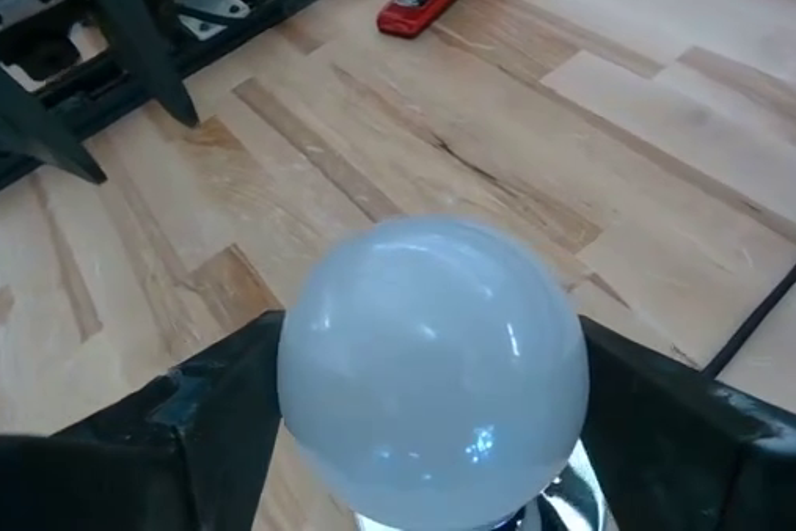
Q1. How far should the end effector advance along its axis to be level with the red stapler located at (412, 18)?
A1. approx. 32.4 cm

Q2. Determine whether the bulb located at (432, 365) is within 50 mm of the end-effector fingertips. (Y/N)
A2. Y

